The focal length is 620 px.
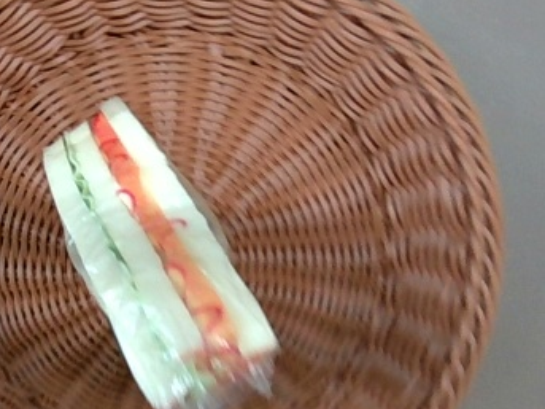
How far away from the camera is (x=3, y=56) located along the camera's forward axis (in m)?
0.271

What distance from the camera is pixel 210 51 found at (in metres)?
0.301

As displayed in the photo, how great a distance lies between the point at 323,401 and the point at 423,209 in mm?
112

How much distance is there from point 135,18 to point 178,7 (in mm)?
21

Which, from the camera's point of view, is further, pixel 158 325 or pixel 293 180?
pixel 293 180

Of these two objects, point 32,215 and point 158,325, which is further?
point 32,215

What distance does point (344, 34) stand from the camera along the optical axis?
277 mm

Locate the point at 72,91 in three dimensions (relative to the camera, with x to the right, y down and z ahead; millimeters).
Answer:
(-98, -56, 295)

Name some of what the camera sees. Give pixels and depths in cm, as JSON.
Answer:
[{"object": "basket", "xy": [398, 155], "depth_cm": 30.3}, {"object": "sandwich", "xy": [161, 268], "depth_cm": 22.0}]

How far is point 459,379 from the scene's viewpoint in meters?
0.290

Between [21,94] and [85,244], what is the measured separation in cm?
10.0

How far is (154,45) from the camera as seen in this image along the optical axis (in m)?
0.298

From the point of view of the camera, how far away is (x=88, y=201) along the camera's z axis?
251 mm

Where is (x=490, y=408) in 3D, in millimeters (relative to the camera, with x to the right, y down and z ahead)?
(119, 113, 354)

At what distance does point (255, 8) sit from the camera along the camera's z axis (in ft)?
0.925

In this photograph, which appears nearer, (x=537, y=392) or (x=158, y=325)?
(x=158, y=325)

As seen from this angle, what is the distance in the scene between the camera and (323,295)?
0.319m

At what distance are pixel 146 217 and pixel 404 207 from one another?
13.5 centimetres
